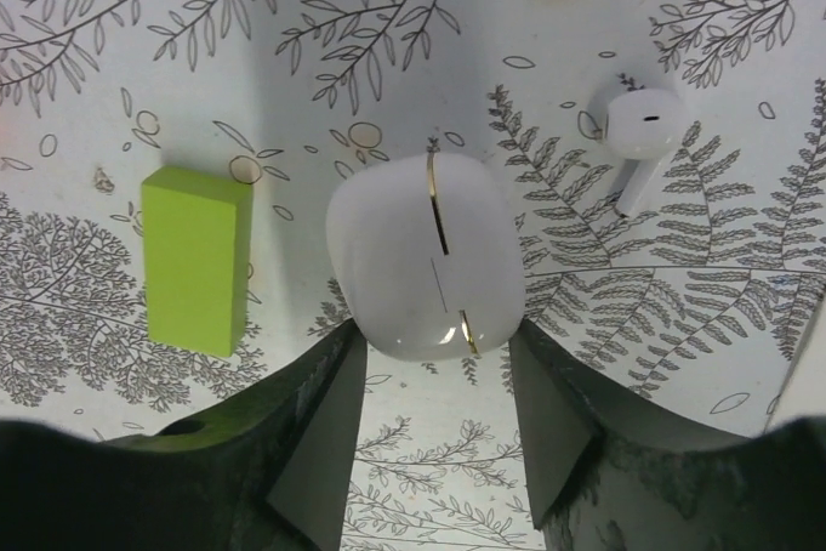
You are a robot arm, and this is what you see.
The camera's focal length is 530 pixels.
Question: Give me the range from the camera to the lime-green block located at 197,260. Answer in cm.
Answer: 13.6 centimeters.

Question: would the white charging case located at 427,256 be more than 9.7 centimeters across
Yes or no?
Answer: No.

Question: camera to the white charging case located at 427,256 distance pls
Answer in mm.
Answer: 120 millimeters.

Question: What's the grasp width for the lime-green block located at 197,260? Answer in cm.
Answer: 2.7 centimeters.

